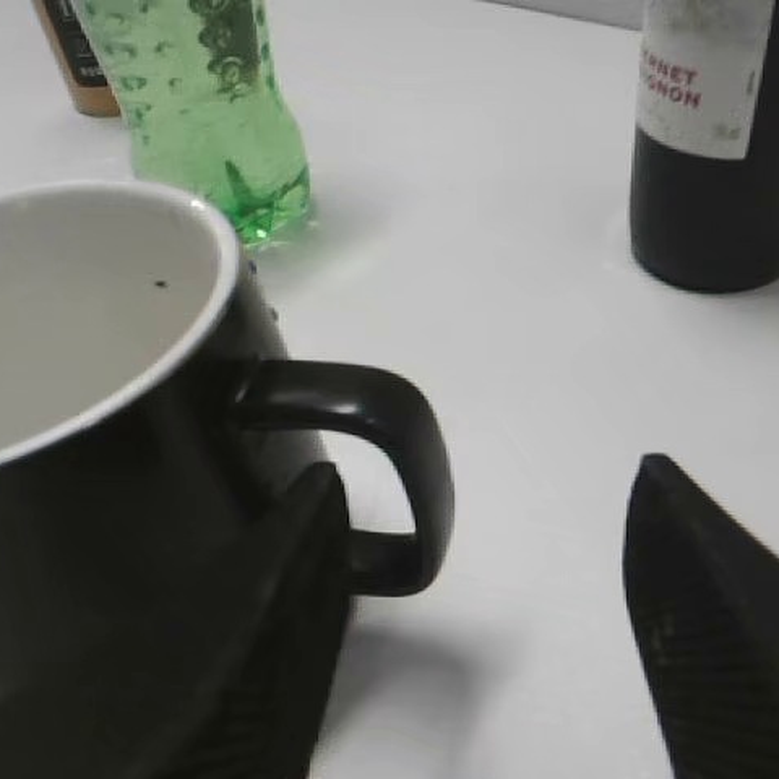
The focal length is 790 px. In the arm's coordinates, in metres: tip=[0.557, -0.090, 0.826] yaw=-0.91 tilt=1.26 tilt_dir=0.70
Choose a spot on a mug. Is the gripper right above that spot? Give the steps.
Mug: pixel (88, 537)
Going straight down, the gripper lands at: (515, 704)
Gap right in the picture ≈ -0.053 m
Gap up in the picture ≈ -0.007 m (as if seen from straight overhead; perspective puts the point's pixel above the landing spot)
Picture right, in the arm's axes = (cos(yaw), sin(yaw)) = (cos(-0.91), sin(-0.91)) = (0.614, -0.790)
Picture up, in the arm's axes = (-sin(yaw), cos(yaw)) = (0.790, 0.614)
Move = gap right · picture right + gap up · picture up = -0.053 · (0.614, -0.790) + (-0.007) · (0.790, 0.614) = (-0.038, 0.038) m
Target = tip + move = (0.557, -0.090) + (-0.038, 0.038) = (0.519, -0.052) m
Distance to move = √((-0.038)² + 0.038²) = 0.054 m
Lined up (within 0.02 m)? 0.054 ≥ 0.02, so no
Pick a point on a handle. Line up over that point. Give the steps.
Handle: pixel (408, 471)
Going straight down, the gripper lands at: (515, 704)
Gap right in the picture ≈ -0.014 m
Gap up in the picture ≈ 0.015 m
Picture right, in the arm's axes = (cos(yaw), sin(yaw)) = (cos(-0.91), sin(-0.91)) = (0.614, -0.790)
Picture up, in the arm's axes = (-sin(yaw), cos(yaw)) = (0.790, 0.614)
Move = gap right · picture right + gap up · picture up = -0.014 · (0.614, -0.790) + 0.015 · (0.790, 0.614) = (0.003, 0.020) m
Target = tip + move = (0.557, -0.090) + (0.003, 0.020) = (0.560, -0.070) m
Distance to move = √(0.003² + 0.020²) = 0.02022 m
Lined up before the move (within 0.02 m)? 0.02022 ≥ 0.02, so no
